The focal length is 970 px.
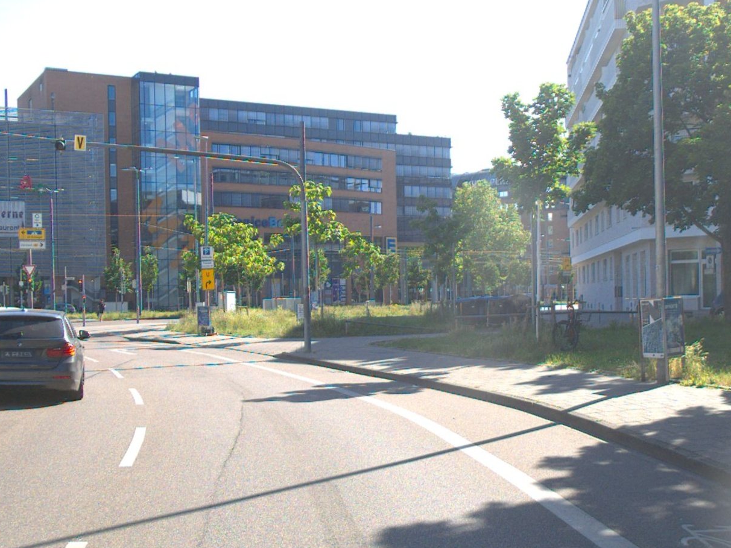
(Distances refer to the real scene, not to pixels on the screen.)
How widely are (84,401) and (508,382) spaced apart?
6.83m

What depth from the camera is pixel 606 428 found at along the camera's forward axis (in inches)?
437

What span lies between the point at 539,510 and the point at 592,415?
4.73 metres

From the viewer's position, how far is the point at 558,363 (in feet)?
62.7

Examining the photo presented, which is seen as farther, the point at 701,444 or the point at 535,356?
the point at 535,356

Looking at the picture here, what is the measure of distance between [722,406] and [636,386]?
8.30ft

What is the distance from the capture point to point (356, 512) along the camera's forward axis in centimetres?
715

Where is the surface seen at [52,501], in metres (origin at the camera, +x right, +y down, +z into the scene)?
(-2.44, 1.69, 7.52)

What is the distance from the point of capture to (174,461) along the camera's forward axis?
9.33 m

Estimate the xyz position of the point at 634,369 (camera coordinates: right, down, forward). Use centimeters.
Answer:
(453, 154, 1636)

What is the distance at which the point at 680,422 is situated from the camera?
10758 millimetres

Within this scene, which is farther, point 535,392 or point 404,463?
point 535,392

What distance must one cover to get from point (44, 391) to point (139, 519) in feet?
25.6

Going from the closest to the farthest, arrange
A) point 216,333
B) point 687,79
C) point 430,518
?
point 430,518, point 687,79, point 216,333

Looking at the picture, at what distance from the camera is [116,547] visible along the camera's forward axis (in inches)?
239

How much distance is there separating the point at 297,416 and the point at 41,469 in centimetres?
458

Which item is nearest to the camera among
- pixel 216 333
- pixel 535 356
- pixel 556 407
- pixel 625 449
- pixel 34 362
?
pixel 625 449

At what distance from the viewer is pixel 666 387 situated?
13963 millimetres

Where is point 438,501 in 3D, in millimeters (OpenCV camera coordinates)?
(576, 1704, 7594)

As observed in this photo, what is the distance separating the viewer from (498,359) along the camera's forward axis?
70.3 feet

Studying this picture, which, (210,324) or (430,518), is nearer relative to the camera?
(430,518)

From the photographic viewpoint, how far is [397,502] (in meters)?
7.52

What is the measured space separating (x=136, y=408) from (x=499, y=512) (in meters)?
8.46
